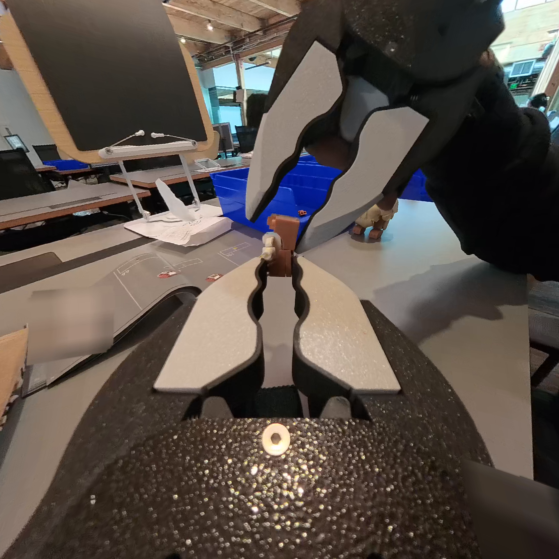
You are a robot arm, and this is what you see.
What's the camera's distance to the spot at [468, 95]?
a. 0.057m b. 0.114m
b
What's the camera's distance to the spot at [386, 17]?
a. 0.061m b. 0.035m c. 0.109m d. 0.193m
c
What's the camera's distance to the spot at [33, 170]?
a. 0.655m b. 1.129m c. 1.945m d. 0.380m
c
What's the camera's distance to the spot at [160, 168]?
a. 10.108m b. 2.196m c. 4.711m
b
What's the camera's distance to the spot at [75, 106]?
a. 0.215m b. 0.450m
b
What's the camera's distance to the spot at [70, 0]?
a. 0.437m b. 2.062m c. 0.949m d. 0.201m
a
